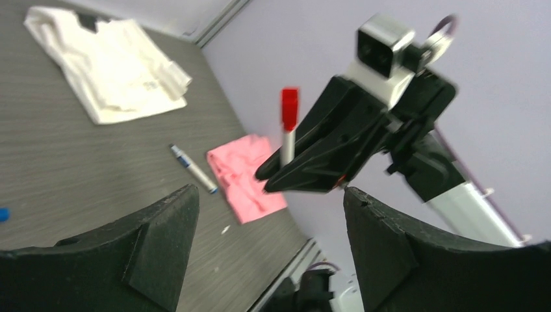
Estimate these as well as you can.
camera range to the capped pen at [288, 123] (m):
0.19
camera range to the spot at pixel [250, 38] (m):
0.86
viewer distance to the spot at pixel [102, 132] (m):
0.47
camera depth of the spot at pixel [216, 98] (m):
0.82
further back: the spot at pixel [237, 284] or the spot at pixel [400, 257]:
spot at pixel [237, 284]
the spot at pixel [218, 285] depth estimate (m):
0.51
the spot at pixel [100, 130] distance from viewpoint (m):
0.47
